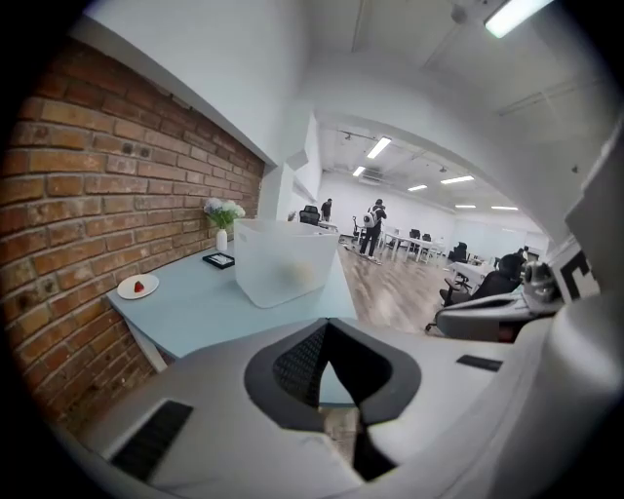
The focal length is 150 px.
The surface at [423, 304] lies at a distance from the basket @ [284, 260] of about 7.9 ft.
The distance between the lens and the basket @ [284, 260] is 1.3 ft.
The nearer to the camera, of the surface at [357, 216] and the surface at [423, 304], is the surface at [423, 304].
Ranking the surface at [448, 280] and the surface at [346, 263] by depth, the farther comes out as the surface at [346, 263].
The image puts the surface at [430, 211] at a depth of 16.9 ft.
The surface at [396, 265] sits 12.0 ft from the camera.
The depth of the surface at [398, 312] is 5.5 ft.
